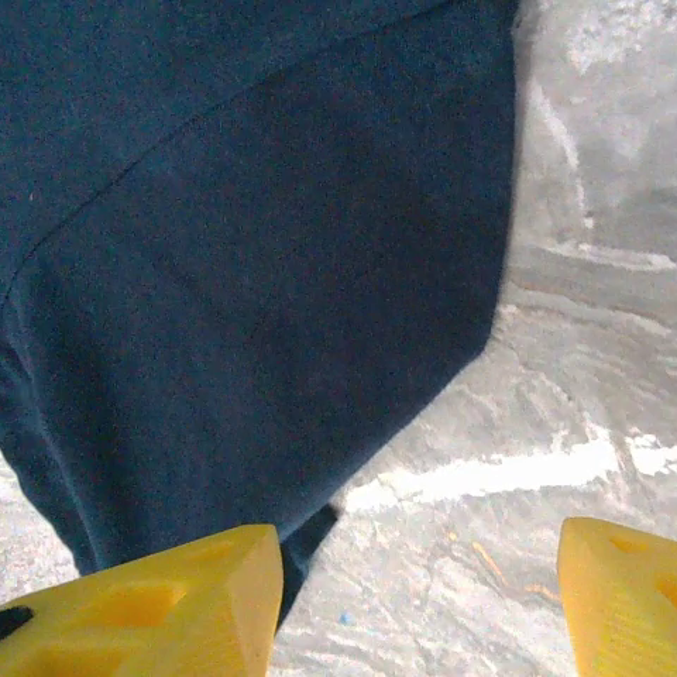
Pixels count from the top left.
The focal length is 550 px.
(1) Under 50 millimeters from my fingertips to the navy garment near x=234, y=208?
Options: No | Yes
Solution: No
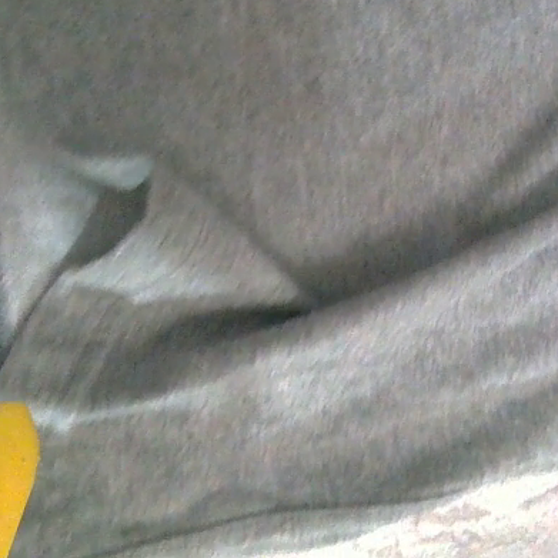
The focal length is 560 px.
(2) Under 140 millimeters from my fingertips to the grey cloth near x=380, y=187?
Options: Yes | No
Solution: Yes
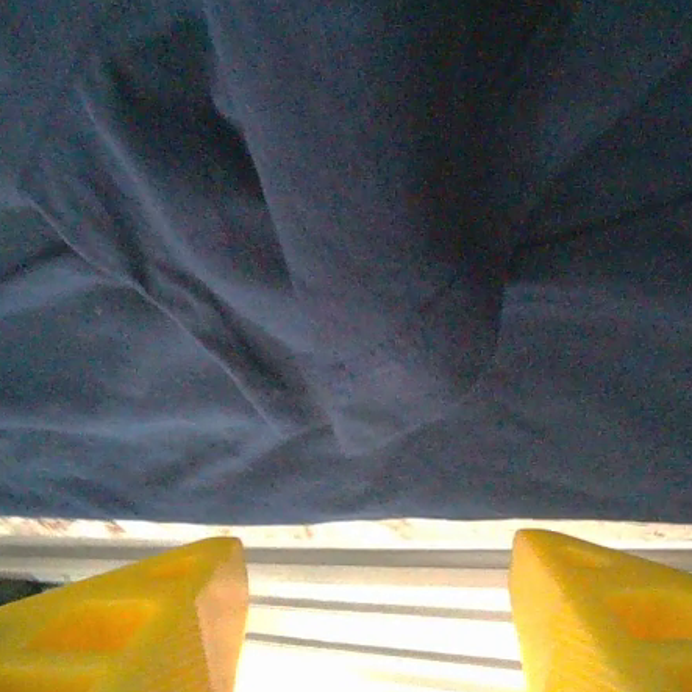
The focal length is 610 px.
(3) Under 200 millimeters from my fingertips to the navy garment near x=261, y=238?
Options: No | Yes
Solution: Yes
